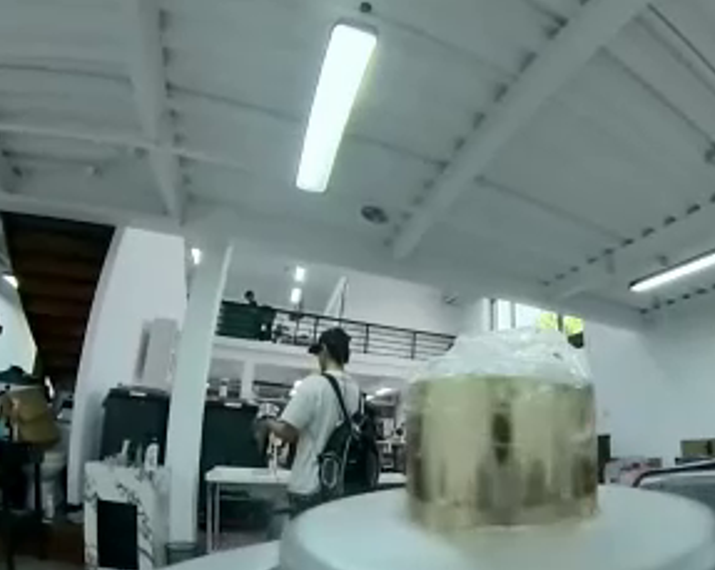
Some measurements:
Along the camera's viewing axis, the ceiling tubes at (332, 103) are 1.97 m out.
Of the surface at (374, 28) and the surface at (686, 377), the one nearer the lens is the surface at (374, 28).
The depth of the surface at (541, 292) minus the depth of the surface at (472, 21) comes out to 2.72 m.
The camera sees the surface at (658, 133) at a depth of 1.94 m.
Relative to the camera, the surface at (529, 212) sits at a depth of 3.14 m.
